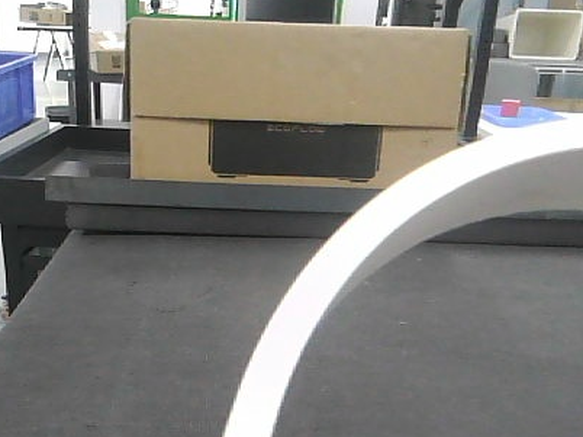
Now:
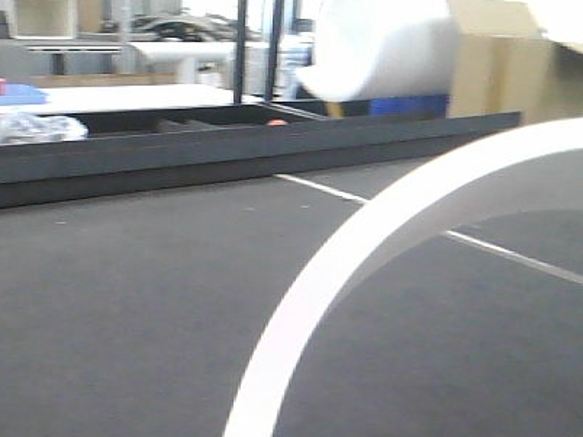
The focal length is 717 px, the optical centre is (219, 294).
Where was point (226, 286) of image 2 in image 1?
[541, 330]
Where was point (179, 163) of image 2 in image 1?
hidden
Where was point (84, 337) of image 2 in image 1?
[389, 372]
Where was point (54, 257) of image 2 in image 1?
hidden
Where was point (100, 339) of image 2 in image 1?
[407, 376]
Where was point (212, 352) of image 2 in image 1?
[544, 410]
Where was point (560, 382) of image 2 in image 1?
out of view
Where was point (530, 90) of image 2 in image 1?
out of view
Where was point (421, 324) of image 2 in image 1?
out of view
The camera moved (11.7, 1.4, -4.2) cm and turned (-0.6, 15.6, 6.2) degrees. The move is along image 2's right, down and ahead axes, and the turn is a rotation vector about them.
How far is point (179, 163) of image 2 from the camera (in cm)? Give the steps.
Match in image 1: hidden, so can't triangulate
Depth by eye ≈ 132.8 cm
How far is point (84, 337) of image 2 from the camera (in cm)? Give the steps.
Match in image 1: (389, 372)
Lens distortion: small
Without the rotation = (389, 372) rotated by (0.6, -15.6, -6.2) degrees = (198, 354)
Shift in x = 198 - 84 = 114 px
Pixels from centre = 198 - 219 = -21 px
Depth = (focal length · move right - pixels from centre · move ahead) / shift = (717 · 11.7 - (-21) · (-4.2)) / 114 = (8388.9 - 88.2) / 114 = 8300.7 / 114 = 72.8 cm
